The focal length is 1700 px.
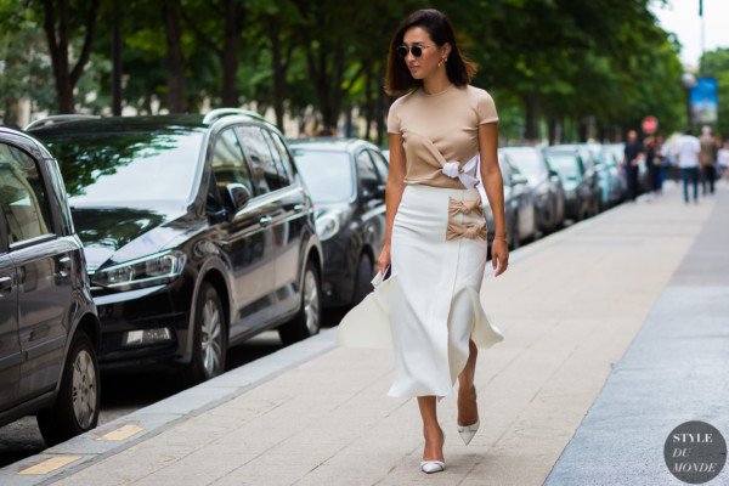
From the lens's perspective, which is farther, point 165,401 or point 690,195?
point 690,195

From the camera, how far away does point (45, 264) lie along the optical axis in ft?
25.0

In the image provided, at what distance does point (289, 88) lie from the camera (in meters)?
52.4

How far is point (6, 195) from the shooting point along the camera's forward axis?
24.5 feet

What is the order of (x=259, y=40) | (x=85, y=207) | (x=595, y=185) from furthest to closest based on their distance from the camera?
(x=595, y=185)
(x=259, y=40)
(x=85, y=207)

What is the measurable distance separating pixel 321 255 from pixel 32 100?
1934 cm

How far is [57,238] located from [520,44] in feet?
87.8

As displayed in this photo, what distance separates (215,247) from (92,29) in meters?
11.9

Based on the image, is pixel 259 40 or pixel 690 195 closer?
pixel 259 40

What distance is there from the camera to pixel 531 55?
35031mm

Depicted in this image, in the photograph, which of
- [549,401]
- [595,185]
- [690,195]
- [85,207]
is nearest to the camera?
[549,401]

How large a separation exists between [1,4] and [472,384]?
13976 millimetres

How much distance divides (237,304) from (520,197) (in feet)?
46.4

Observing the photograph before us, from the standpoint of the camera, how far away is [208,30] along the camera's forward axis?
2950 cm

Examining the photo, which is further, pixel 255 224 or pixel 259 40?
pixel 259 40

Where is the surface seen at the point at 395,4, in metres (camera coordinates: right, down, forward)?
(0.49, -3.81, 27.11)

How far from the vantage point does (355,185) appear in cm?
1495

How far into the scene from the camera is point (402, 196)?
6680mm

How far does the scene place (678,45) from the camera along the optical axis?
35.7 m

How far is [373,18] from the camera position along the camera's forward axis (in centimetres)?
2819

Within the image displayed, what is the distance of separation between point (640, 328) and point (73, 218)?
4081 mm

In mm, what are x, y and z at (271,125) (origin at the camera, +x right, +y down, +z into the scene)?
(-699, -881, 12758)

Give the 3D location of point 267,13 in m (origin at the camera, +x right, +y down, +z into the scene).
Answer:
(-1.30, -3.08, 22.80)
